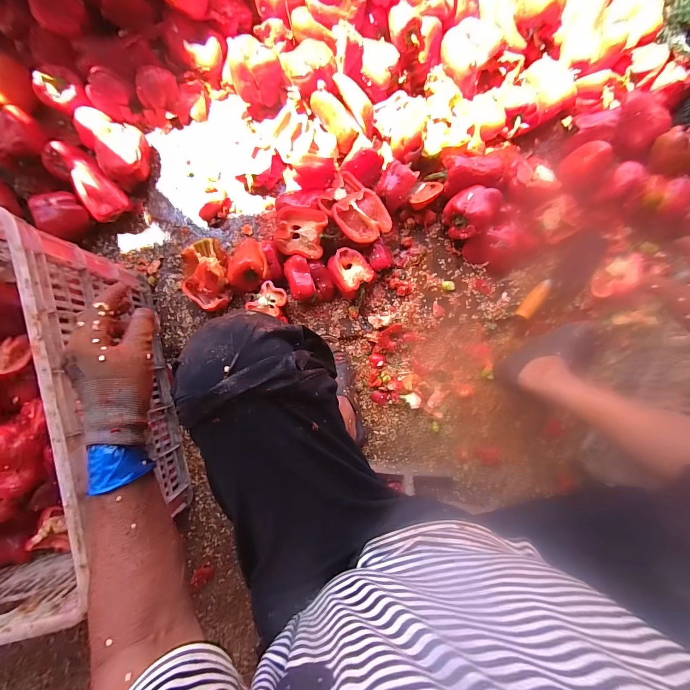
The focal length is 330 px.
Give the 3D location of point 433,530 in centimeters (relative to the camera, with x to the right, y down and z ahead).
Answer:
(9.8, 20.5, 35.9)

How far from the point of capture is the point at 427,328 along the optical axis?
678mm

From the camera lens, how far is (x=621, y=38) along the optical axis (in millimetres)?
631

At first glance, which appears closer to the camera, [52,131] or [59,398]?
[59,398]

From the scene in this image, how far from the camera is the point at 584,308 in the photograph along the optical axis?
0.672m

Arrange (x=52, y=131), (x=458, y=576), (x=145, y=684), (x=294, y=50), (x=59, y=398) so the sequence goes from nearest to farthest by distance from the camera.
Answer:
(x=145, y=684), (x=458, y=576), (x=59, y=398), (x=294, y=50), (x=52, y=131)

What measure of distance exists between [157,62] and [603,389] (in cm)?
112.4

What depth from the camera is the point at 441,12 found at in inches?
24.76

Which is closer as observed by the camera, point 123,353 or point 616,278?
point 123,353

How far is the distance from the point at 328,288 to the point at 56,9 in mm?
698

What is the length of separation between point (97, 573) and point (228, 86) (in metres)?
0.824

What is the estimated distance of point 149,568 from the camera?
0.287 m

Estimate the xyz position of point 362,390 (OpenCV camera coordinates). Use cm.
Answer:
(3.6, 9.6, 68.3)

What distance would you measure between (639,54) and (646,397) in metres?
0.700

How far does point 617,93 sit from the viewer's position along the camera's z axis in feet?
2.208

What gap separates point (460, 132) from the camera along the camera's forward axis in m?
0.673

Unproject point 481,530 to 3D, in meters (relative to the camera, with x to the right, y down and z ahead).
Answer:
(0.155, 0.210, 0.369)

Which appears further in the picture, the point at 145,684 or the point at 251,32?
the point at 251,32

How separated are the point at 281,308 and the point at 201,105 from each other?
17.78 inches

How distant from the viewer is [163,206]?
66.4cm

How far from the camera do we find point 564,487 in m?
0.686

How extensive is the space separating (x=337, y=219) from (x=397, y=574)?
53.7 cm

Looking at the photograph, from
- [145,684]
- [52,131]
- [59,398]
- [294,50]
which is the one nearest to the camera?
[145,684]
